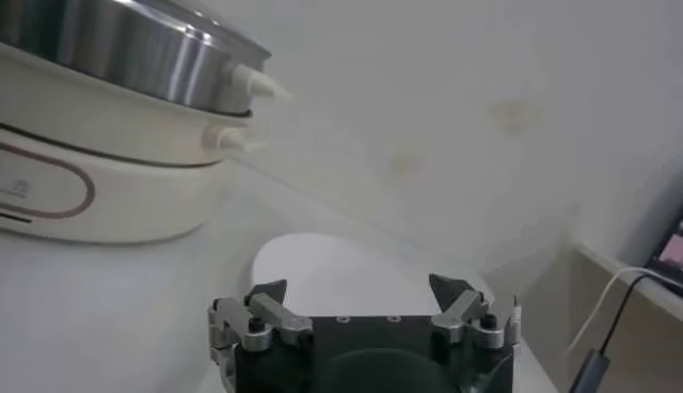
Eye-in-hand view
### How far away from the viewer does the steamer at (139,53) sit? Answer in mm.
265 millimeters

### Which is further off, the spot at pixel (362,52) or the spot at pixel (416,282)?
the spot at pixel (362,52)

